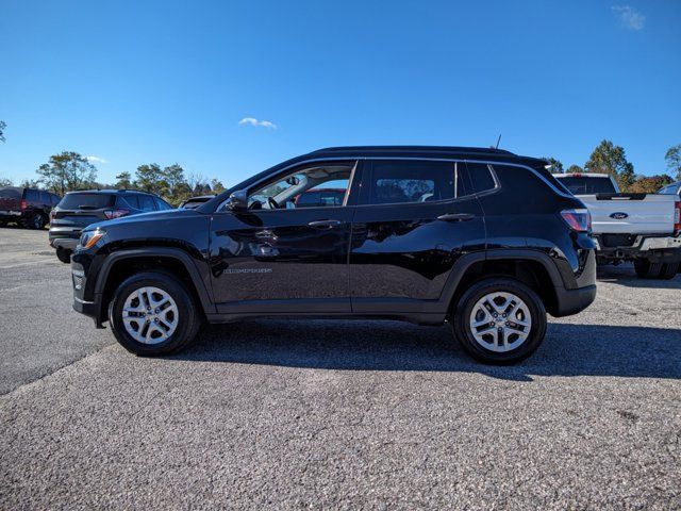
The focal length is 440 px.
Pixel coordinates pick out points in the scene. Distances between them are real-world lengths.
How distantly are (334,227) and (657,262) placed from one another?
6732 millimetres

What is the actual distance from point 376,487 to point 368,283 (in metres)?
1.94

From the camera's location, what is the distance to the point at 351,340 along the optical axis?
4586mm

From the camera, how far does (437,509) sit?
1.94 metres

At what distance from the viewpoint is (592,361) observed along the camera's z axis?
3.88 meters

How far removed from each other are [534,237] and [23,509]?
12.5 ft

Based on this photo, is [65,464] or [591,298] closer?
[65,464]

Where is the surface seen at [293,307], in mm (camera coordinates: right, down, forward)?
(-422, 460, 3904)

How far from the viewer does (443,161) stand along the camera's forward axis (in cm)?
399

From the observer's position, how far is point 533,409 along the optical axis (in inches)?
115

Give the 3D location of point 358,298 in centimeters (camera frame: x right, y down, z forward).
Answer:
(16, 38, 387)

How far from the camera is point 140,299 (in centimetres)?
399

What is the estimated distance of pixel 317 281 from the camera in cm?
387

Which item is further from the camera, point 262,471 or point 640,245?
point 640,245

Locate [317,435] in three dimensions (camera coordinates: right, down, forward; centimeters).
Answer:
(-14, 107, 259)

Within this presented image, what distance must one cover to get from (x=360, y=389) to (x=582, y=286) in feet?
7.18

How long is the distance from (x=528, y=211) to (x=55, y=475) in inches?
150

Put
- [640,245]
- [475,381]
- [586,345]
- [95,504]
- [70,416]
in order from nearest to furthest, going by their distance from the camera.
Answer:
[95,504]
[70,416]
[475,381]
[586,345]
[640,245]

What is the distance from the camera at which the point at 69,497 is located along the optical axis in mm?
2041

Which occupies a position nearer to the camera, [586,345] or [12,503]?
[12,503]

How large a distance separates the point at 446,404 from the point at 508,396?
1.59 ft

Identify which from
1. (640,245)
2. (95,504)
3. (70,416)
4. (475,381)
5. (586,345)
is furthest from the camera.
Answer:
(640,245)

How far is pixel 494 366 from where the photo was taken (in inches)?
148
